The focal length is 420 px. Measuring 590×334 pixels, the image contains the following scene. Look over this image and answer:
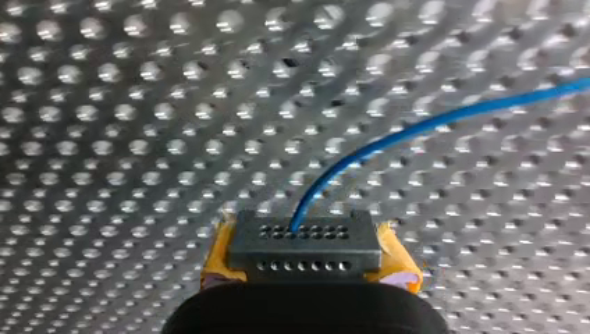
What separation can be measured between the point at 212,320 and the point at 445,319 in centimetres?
23.9

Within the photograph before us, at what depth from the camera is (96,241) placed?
0.869ft

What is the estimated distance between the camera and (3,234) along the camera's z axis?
26.7cm

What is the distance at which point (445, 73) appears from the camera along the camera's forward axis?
0.577ft

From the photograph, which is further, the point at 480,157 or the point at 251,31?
the point at 480,157

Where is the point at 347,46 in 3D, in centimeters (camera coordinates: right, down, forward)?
(2.1, -5.4, 17.3)

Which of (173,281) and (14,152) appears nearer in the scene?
(14,152)

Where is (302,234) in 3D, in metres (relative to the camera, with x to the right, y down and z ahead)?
(0.002, 0.016, 0.118)

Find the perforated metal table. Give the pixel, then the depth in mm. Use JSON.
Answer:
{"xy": [138, 105], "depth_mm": 199}

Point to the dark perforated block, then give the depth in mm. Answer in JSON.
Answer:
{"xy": [304, 241], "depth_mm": 114}

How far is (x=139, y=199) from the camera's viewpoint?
23.6 centimetres

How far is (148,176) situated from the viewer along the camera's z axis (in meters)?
0.226

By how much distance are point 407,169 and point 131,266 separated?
186 mm

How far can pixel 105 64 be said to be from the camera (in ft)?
0.618

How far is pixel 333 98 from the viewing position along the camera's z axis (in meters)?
0.187

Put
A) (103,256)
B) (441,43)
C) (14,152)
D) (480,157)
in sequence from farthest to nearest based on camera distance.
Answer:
(103,256), (14,152), (480,157), (441,43)

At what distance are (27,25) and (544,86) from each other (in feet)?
0.726

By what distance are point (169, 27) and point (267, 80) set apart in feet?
0.151

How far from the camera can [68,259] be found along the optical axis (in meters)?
0.276
